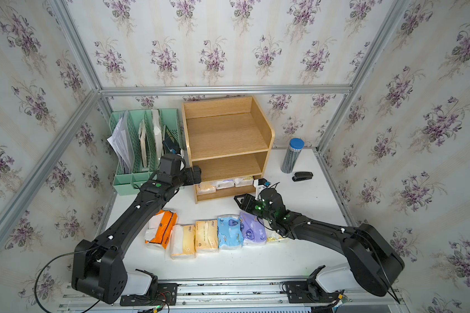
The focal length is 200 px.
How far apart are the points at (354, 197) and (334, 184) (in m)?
0.14
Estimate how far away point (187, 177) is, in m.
0.74
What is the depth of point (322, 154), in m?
1.27
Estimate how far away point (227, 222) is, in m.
0.90
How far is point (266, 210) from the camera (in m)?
0.70
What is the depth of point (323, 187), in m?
1.07
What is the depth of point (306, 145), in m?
1.27
